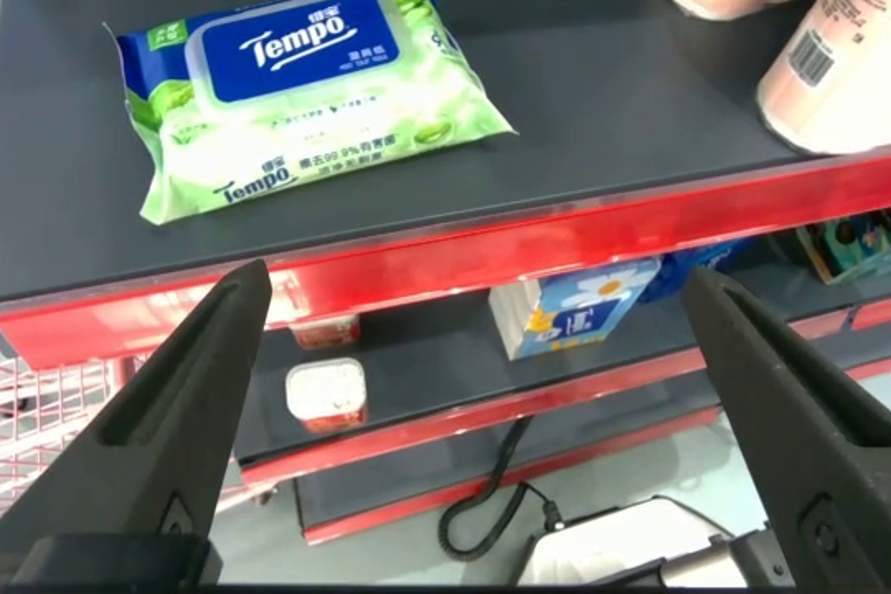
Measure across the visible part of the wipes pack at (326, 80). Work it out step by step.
Actual size ≈ 17.8 cm
Edges: (137, 130), (456, 46)
Apparent size = √((456 - 137)² + (130 - 46)²) = 330 px
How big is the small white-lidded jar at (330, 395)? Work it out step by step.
Actual size ≈ 8.6 cm
Edges: (287, 401), (365, 391)
Apparent size = √((365 - 287)² + (401 - 391)²) = 79 px
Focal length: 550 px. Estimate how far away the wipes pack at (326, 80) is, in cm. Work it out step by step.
Depth = focal length × actual size / apparent size = 550 × 17.8 / 330 = 29.7 cm
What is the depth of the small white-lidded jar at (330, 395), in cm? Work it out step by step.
Depth = focal length × actual size / apparent size = 550 × 8.6 / 79 = 59.9 cm
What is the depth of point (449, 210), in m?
0.308
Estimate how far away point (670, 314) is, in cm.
76.7
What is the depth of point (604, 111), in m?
0.350
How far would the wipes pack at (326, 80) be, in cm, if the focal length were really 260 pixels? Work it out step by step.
Depth = focal length × actual size / apparent size = 260 × 17.8 / 330 = 14.0 cm
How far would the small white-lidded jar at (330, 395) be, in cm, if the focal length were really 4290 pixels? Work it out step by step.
Depth = focal length × actual size / apparent size = 4290 × 8.6 / 79 = 467.0 cm
